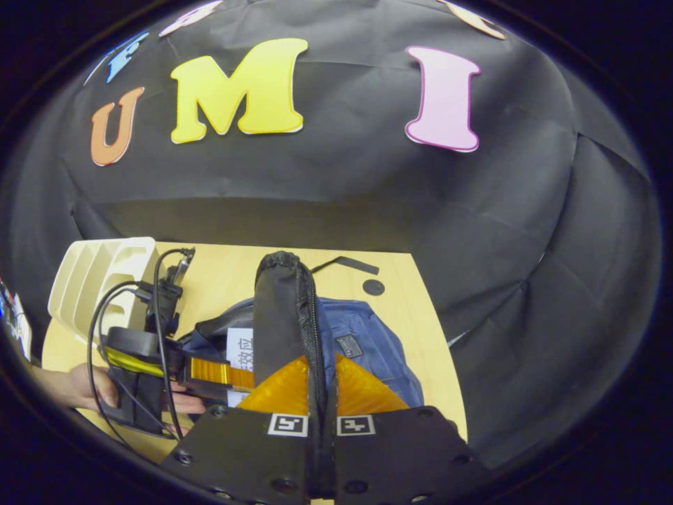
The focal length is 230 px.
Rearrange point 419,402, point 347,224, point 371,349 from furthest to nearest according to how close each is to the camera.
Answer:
1. point 347,224
2. point 371,349
3. point 419,402

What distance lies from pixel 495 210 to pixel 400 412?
637 mm

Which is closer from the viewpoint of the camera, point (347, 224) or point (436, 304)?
point (347, 224)

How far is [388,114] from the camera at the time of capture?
0.41 m

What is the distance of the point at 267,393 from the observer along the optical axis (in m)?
0.08

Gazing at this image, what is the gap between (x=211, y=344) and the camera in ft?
1.13

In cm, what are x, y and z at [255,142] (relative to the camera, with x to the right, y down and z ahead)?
(-18.2, -30.1, 46.6)

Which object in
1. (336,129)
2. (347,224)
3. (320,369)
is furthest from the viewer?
(347,224)

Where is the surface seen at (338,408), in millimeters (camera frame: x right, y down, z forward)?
(2, 73, 75)

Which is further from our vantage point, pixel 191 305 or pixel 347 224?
pixel 347 224

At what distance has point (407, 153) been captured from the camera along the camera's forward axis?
0.47m

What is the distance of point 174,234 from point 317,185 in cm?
51.4

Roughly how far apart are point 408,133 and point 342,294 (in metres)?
0.45

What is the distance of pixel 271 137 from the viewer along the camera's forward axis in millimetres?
460

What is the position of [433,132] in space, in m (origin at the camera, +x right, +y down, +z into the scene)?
(0.221, -0.311, 0.423)

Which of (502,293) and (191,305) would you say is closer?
(191,305)

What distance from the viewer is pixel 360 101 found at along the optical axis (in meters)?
0.40

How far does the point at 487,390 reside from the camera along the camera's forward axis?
62.8cm

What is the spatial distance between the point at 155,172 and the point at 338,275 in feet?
2.13

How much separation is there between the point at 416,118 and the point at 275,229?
1.599 feet

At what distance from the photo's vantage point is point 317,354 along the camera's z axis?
12.1 centimetres

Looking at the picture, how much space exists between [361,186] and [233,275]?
1.359ft

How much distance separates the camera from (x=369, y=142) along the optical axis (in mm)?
461
